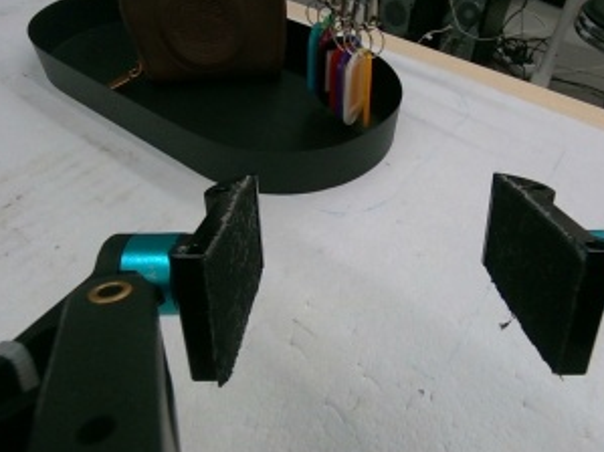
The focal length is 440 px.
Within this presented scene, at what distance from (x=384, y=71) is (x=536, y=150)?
0.12 metres

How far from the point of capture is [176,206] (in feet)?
0.80

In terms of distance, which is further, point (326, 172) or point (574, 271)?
point (326, 172)

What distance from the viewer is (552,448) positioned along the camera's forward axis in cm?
15.5

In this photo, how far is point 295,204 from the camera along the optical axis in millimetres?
247

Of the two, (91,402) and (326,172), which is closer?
(91,402)

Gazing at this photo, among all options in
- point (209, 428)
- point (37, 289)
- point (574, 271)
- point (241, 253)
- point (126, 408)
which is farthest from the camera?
point (37, 289)

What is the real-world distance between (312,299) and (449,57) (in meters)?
0.33

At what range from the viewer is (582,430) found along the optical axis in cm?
15.9

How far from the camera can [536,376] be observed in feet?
0.57

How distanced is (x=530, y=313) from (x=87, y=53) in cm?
38.6

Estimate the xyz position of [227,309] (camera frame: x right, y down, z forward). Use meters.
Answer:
(-0.014, 0.016, 0.086)

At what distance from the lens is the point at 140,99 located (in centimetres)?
32.1

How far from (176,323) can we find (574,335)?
0.16m

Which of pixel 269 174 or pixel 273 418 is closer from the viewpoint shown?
pixel 273 418

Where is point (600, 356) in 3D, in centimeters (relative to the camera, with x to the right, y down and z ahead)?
(13.1, 5.7, 18.1)

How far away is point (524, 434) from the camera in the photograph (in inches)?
6.24

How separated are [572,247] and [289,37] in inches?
12.80

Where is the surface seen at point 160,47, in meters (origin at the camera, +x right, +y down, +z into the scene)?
(-0.097, -0.124, 0.313)

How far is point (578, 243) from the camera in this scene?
2.85 inches

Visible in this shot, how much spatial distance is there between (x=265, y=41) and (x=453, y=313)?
0.23 m

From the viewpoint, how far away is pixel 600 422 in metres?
0.16

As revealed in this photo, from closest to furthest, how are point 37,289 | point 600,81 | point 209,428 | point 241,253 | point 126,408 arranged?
1. point 126,408
2. point 241,253
3. point 209,428
4. point 37,289
5. point 600,81
